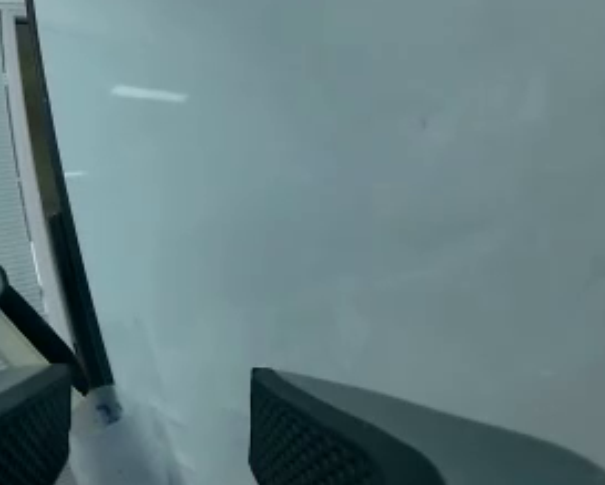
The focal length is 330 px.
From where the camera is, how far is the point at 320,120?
5.08 inches

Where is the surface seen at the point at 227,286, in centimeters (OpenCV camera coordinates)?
(-3.7, 2.3, 17.0)

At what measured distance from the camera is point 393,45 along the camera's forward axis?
0.360 ft

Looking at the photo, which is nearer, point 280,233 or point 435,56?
point 435,56

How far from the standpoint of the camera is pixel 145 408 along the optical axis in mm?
223

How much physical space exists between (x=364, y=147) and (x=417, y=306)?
0.059 meters

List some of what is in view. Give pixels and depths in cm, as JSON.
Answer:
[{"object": "whiteboard", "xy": [446, 56], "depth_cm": 10.4}, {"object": "box", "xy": [118, 466], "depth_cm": 19.0}]

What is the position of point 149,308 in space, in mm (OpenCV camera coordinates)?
(-101, 48, 211)

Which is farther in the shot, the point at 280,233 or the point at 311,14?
the point at 280,233

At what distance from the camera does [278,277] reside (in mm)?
154

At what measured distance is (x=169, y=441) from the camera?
22.6cm

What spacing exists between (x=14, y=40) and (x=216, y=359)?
1673 millimetres

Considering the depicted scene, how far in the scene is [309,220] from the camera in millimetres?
141

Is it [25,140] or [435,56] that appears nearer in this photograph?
[435,56]

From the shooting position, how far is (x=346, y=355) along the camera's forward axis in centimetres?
14.4

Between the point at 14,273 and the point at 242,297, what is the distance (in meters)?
1.234

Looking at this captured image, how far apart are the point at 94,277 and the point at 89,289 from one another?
0.020m

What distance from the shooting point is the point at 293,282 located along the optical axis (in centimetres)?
15.0
